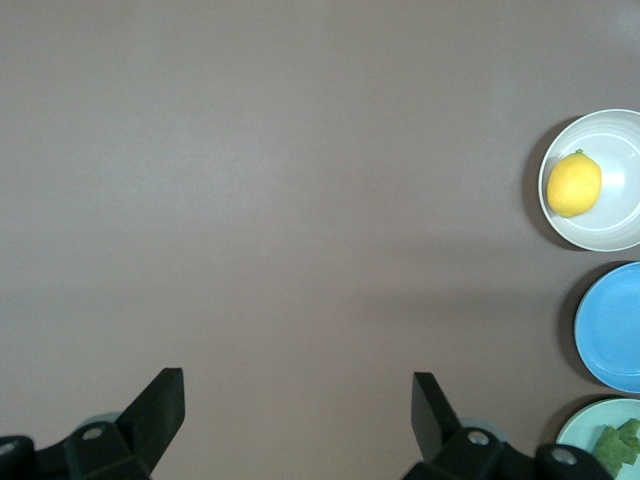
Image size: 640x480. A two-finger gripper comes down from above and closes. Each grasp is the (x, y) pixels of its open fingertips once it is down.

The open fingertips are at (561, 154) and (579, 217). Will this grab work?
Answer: Yes

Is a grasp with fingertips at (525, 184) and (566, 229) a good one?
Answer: No

